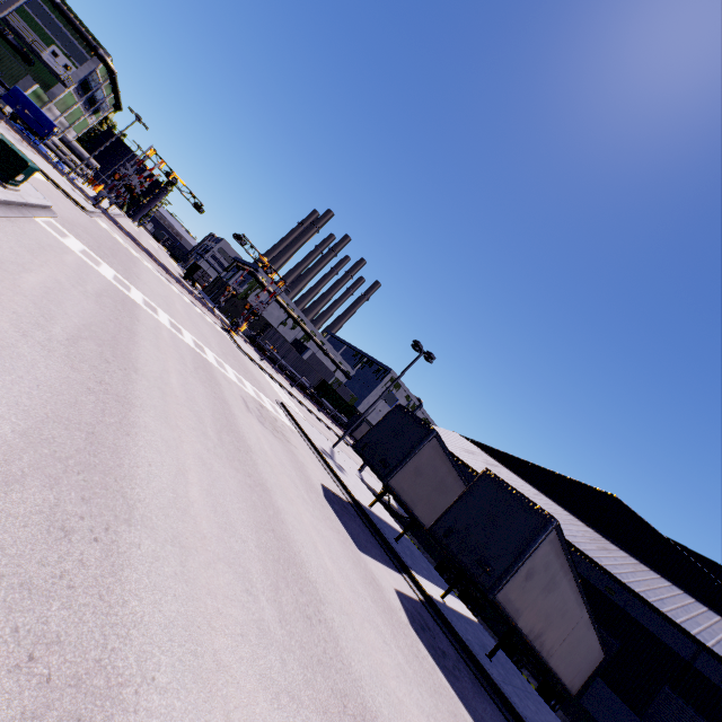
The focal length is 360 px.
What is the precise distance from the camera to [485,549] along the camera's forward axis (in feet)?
34.1

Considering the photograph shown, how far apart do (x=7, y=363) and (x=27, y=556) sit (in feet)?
10.2

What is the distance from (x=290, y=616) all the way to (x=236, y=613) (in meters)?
1.17

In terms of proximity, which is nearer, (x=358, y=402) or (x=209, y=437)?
(x=209, y=437)

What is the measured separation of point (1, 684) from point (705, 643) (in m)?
20.4

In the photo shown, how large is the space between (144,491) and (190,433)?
3028mm

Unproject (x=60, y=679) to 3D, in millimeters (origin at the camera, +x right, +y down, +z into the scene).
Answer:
(-2041, 2164, 2451)

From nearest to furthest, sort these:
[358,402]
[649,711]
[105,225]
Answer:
[649,711] → [105,225] → [358,402]

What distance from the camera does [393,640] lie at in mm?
7414

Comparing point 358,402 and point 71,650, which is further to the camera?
point 358,402

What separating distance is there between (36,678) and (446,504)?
15.4m

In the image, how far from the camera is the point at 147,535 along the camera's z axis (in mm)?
4242

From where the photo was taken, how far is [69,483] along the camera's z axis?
12.9ft

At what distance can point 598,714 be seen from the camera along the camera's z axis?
1748cm

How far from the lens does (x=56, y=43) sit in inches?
1818

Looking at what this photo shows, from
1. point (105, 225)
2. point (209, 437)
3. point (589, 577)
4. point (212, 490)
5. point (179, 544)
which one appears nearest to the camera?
point (179, 544)

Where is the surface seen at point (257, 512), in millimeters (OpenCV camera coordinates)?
(-2074, 3049, 7254)

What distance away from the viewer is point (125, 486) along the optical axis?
466 cm

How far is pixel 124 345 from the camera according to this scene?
30.0 feet

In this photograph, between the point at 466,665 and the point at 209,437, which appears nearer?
the point at 209,437

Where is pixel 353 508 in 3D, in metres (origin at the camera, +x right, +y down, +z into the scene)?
(-0.31, 6.27, 15.38)

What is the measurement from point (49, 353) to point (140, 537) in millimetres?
3747

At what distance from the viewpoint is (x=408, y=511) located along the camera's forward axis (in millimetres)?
14758
